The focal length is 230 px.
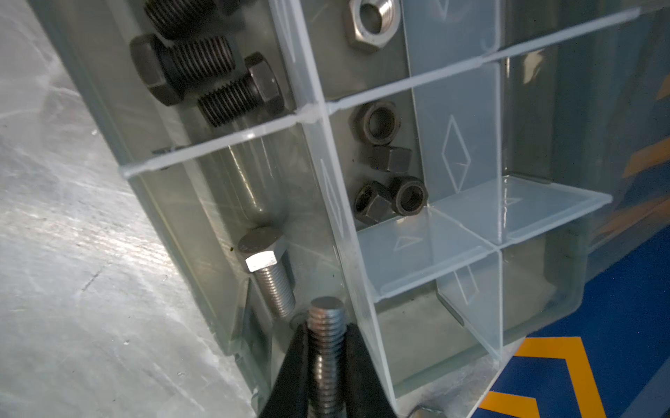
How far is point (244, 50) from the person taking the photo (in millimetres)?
110

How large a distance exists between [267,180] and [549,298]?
19.4cm

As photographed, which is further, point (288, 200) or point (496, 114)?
point (288, 200)

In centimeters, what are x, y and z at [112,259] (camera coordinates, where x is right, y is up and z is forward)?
(-11.5, -2.8, 12.6)

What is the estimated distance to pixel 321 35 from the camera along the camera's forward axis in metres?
0.12

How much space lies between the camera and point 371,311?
0.317 feet

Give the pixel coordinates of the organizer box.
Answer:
(189, 216)

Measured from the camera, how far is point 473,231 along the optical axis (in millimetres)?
116

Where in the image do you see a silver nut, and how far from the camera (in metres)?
(374, 21), 0.114 metres

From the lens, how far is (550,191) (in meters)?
0.13

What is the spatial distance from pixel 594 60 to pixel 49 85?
0.24 m

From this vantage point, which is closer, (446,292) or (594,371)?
(446,292)

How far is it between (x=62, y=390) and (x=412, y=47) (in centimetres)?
27.2

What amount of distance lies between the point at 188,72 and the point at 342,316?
109mm

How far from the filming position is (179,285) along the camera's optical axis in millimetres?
138

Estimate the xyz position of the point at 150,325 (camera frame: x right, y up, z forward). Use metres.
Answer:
(-0.106, -0.069, 0.141)

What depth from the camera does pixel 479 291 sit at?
0.13m

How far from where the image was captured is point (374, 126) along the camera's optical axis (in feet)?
0.43

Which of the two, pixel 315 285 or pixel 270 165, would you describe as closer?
pixel 270 165
